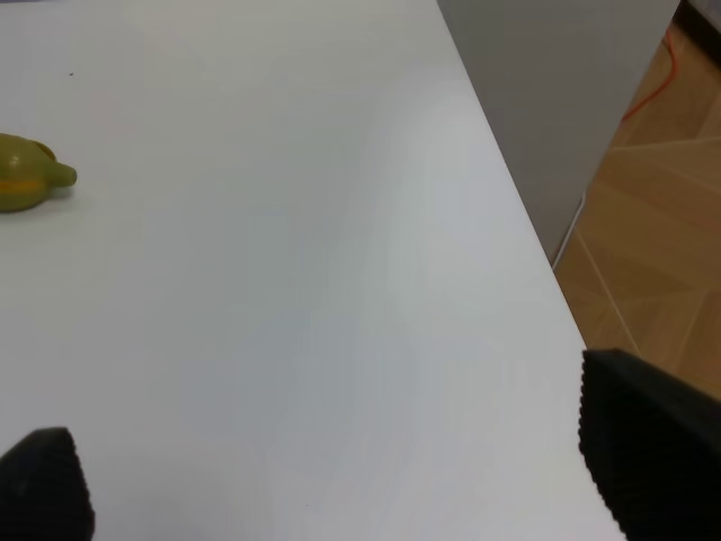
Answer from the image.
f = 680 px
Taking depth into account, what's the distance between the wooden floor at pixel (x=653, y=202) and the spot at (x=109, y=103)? ~1364 mm
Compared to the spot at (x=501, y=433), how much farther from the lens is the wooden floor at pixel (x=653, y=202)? ~1221 mm
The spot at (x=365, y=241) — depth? ~428 mm
